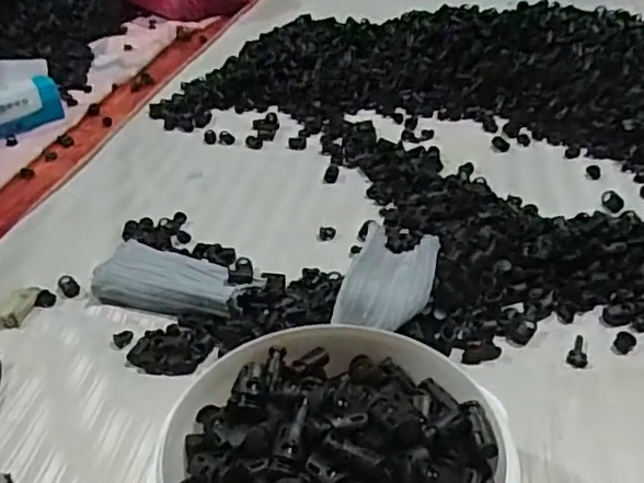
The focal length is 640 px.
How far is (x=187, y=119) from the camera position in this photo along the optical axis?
2.608 feet

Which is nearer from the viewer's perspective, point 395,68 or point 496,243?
point 496,243

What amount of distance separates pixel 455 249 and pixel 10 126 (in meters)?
0.582

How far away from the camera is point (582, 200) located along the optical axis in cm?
59.1

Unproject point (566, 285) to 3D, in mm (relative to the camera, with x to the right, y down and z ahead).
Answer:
(176, 33, 475)

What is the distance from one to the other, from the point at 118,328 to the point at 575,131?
494mm

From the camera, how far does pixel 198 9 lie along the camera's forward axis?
3.927 ft

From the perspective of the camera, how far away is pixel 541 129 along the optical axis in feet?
2.306

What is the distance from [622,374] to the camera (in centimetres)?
41.7

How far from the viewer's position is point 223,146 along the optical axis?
732 millimetres

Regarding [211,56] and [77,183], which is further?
[211,56]

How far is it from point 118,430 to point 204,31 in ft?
2.942

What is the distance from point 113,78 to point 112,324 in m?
0.590

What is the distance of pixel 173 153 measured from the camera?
2.368 feet

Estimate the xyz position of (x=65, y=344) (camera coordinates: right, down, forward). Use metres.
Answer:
(-0.188, 0.075, 0.454)

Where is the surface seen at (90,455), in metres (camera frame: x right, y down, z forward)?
(-0.140, 0.129, 0.369)

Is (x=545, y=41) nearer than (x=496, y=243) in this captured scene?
No

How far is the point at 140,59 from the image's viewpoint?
1026 mm

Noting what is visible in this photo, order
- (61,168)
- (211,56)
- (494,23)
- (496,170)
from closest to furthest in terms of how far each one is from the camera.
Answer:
(496,170) → (61,168) → (494,23) → (211,56)

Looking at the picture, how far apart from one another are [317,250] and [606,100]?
1.180ft

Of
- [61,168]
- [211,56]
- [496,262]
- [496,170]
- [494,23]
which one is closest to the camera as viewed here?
[496,262]

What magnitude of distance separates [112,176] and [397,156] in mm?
299

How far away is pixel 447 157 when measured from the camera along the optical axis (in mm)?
674
